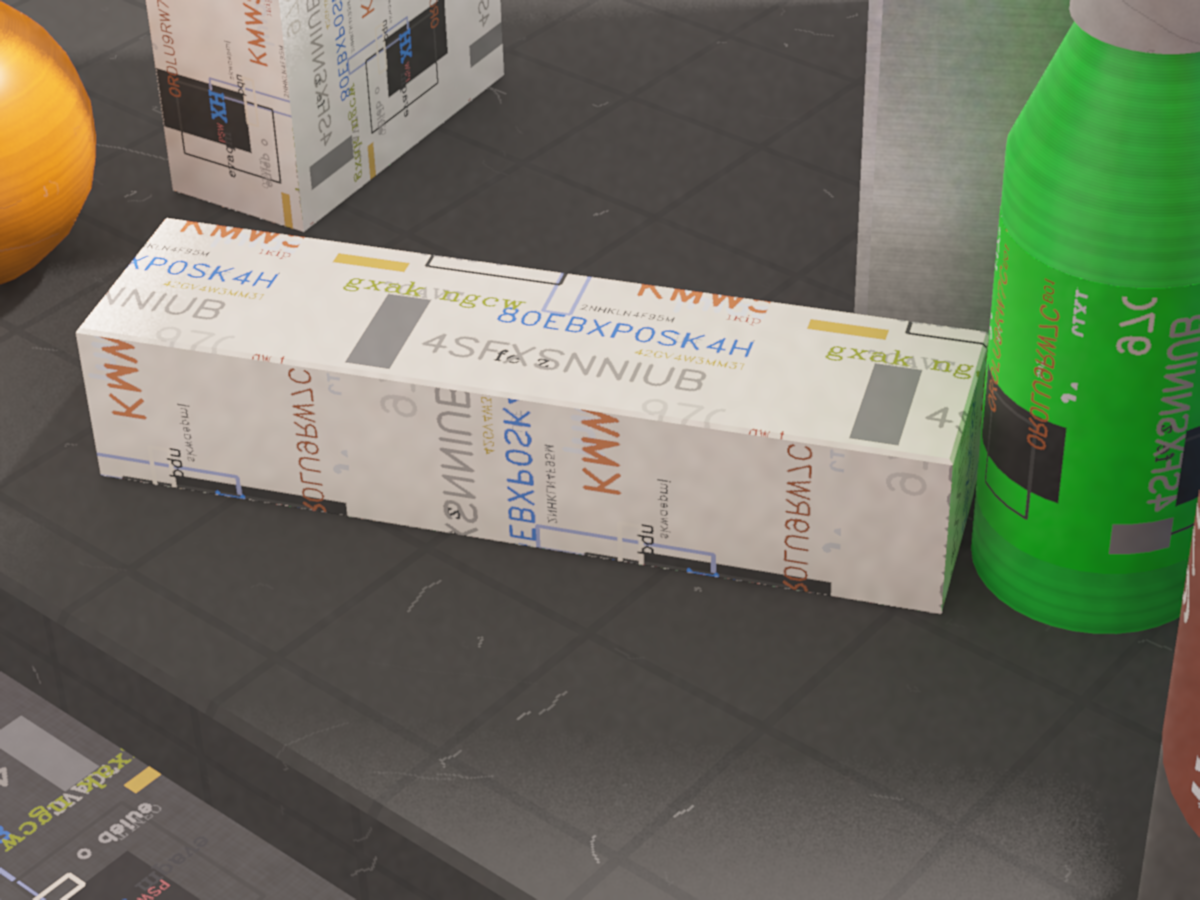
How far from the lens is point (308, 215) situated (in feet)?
1.99

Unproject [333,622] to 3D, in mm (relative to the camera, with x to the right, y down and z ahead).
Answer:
(-52, 34, 493)

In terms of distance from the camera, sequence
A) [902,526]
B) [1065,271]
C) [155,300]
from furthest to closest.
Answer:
[155,300], [902,526], [1065,271]

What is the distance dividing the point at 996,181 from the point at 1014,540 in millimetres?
76

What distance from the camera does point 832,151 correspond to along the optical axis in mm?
634

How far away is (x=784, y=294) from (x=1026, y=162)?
14.4 centimetres

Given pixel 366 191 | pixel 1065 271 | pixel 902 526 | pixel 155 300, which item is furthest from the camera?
pixel 366 191

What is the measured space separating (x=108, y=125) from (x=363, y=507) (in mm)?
184

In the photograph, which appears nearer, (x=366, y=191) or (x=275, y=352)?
(x=275, y=352)

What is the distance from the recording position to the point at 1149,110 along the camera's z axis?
0.43 meters

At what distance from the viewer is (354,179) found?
62.0cm

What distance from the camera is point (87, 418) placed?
21.62 inches

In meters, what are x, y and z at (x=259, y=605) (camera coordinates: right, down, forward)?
(-0.067, 0.031, 0.498)

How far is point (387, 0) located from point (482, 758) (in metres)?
0.22

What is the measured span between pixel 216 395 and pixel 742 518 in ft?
0.36

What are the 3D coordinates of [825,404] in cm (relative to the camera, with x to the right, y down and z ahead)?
(4.3, -0.9, 48.3)

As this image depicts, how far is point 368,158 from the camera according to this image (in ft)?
2.04

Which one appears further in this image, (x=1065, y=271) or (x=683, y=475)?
(x=683, y=475)

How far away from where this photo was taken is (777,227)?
606 mm

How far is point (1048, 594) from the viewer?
484mm

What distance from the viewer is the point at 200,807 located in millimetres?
1589

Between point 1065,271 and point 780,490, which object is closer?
point 1065,271

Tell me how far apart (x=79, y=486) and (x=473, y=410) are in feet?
0.31
